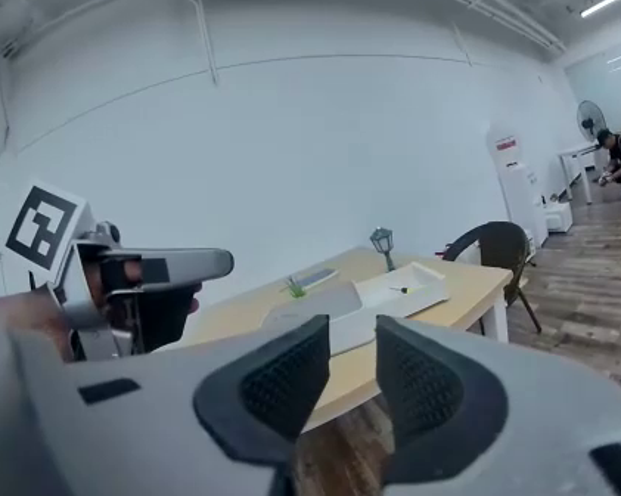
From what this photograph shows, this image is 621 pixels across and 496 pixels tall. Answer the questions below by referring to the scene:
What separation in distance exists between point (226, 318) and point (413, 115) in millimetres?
1878

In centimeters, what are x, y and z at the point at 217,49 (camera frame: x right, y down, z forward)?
(-71.7, -132.6, 115.9)

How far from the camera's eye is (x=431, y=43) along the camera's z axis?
1473 mm

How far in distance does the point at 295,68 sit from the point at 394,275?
152.3cm

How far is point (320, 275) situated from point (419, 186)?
1059 mm

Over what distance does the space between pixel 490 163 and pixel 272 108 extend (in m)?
2.12

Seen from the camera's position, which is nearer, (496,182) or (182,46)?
(182,46)

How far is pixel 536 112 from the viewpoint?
74.37 inches

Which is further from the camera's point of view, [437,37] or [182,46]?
[437,37]

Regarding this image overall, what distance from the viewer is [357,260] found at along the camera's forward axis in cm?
112.5

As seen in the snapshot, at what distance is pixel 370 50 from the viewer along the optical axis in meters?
1.36

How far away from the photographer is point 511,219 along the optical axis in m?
1.75

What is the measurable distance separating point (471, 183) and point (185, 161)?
88.37 inches

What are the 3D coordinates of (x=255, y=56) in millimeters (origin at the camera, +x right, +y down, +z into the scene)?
(-439, -1295, 1215)

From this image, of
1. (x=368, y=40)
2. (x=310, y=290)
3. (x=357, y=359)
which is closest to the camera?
(x=357, y=359)

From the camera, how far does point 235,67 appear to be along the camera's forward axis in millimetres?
1199

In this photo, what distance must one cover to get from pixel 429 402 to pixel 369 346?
0.45m

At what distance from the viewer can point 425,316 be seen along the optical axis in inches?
18.93

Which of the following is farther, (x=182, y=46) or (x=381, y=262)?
(x=182, y=46)

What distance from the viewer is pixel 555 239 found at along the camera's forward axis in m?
1.50

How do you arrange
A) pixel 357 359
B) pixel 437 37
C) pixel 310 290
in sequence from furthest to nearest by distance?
pixel 437 37 > pixel 310 290 > pixel 357 359

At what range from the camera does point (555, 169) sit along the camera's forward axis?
201.0cm

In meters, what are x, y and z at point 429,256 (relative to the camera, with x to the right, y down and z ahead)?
(0.903, 0.085, 1.556)
